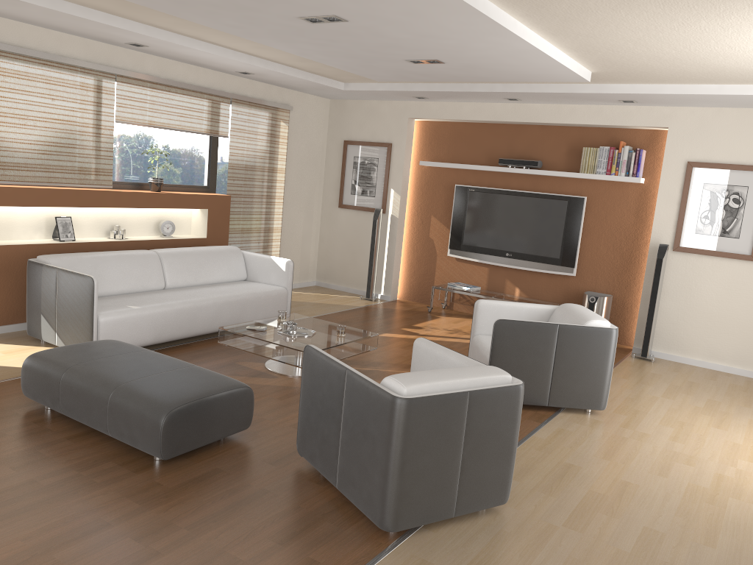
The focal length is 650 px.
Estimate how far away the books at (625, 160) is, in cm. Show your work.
Endpoints: (628, 145), (621, 176)
Actual size ≈ 32.8 cm
Size in the image = √((628 − 621)² + (176 − 145)²) = 32 px
Distance = focal length × actual size / size in the image = 650 × 32.8 / 32 = 666.2 cm
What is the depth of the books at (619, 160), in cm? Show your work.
Endpoints: (623, 141), (618, 175)
Actual size ≈ 36.2 cm
Size in the image = √((623 − 618)² + (175 − 141)²) = 34 px
Distance = focal length × actual size / size in the image = 650 × 36.2 / 34 = 692.1 cm
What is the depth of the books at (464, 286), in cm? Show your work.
Endpoints: (447, 283), (480, 290)
Actual size ≈ 39.9 cm
Size in the image = √((480 − 447)² + (290 − 283)²) = 34 px
Distance = focal length × actual size / size in the image = 650 × 39.9 / 34 = 762.8 cm
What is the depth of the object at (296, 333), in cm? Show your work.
Endpoints: (277, 331), (316, 332)
Actual size ≈ 30.6 cm
Size in the image = √((316 − 277)² + (332 − 331)²) = 39 px
Distance = focal length × actual size / size in the image = 650 × 30.6 / 39 = 510.0 cm
